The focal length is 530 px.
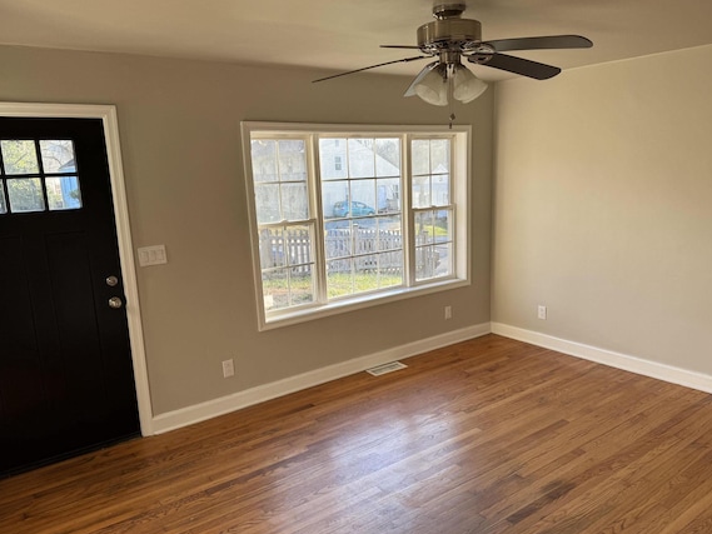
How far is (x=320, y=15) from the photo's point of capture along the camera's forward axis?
8.01 ft

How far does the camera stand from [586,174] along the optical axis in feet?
13.8

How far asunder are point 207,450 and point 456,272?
9.04 feet

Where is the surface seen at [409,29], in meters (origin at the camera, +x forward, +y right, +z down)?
(2.72, 0.27, -1.20)

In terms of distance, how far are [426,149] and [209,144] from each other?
1.96 m

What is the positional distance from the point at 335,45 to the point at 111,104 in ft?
4.34

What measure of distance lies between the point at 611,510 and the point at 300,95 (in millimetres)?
3112

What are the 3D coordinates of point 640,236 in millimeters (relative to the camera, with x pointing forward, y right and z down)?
(3926, 2090, -220)

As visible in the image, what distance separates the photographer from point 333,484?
9.18 feet

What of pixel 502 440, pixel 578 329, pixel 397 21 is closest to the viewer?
pixel 397 21

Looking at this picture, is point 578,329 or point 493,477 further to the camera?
point 578,329

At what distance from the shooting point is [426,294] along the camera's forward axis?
467 cm

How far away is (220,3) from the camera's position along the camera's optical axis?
2.21 m

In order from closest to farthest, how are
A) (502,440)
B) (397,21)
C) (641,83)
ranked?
(397,21), (502,440), (641,83)

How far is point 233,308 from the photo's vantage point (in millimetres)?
3661

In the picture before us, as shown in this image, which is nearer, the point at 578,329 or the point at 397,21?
the point at 397,21

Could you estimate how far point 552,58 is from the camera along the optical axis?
11.9 ft

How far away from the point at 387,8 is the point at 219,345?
235cm

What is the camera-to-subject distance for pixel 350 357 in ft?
14.1

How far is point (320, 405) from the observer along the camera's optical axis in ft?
12.3

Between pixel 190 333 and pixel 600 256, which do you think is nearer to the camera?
pixel 190 333

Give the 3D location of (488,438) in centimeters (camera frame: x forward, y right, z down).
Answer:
(319, 80, 103)

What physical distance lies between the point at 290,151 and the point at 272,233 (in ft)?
1.98
